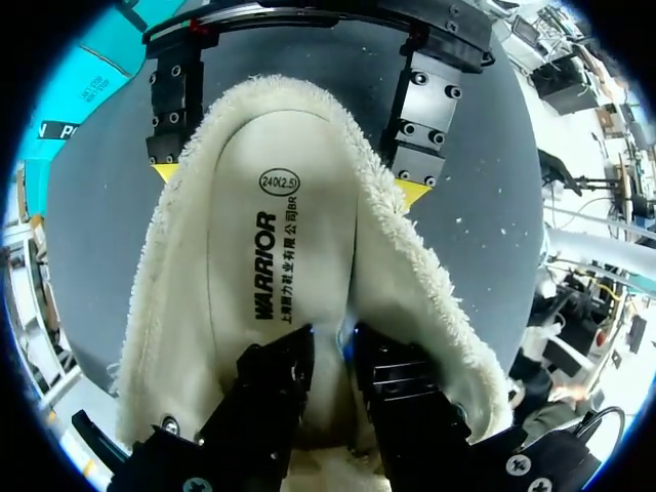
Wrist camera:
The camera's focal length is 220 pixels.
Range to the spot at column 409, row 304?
7.4 centimetres
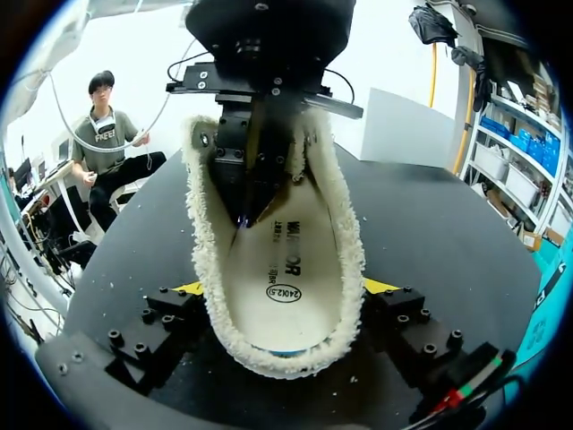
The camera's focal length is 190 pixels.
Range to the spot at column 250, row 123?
10.8 centimetres
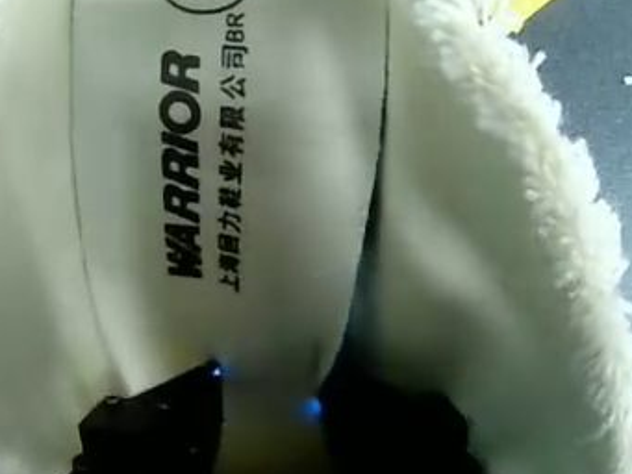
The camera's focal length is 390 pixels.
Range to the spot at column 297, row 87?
6.4 centimetres
